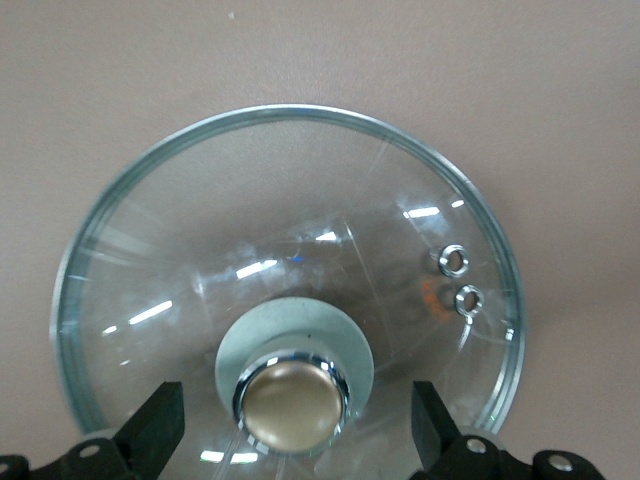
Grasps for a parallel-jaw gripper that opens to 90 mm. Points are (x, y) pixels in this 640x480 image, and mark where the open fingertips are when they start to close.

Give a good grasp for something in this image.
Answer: [[200, 388], [392, 361]]

